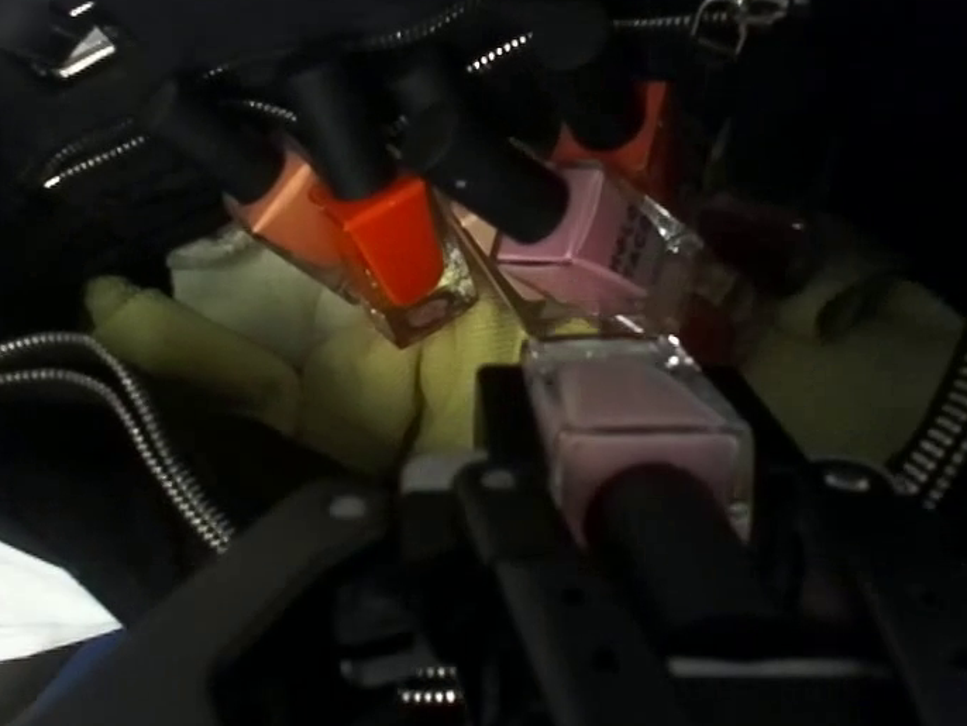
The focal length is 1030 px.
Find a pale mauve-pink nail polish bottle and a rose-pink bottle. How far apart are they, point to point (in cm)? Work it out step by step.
Pale mauve-pink nail polish bottle: at (630, 409), depth ~ 14.5 cm
Rose-pink bottle: at (596, 241), depth ~ 22.9 cm
Offset in the image plane ~ 2.9 cm
Depth offset = 22.9 - 14.5 = 8.4 cm
Straight-line distance = sqrt(offset in the image plane**2 + depth offset**2) = sqrt(2.9**2 + 8.4**2) = 8.9 cm
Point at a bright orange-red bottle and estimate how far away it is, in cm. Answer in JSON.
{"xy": [403, 233], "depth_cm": 25.8}
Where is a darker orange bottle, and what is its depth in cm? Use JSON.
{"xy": [642, 145], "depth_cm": 24.0}
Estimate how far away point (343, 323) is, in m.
0.308
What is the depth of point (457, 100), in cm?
23.2
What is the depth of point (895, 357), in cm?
25.6
